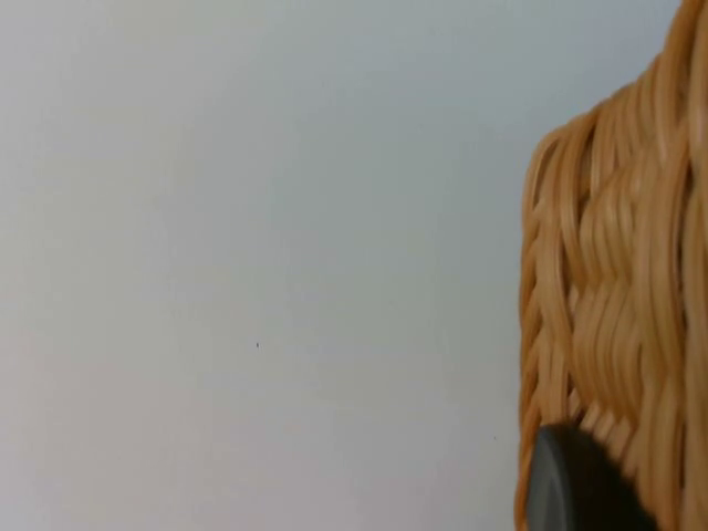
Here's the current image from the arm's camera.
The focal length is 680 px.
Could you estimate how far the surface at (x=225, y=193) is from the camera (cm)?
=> 24.1 centimeters
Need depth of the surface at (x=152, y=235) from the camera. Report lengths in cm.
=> 22.8 centimeters
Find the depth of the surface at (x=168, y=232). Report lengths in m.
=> 0.231 meters
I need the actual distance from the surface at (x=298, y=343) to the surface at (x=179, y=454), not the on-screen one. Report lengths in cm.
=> 5.5 centimeters
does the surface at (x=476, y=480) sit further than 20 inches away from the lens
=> nope
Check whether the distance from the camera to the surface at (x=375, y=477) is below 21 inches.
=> yep
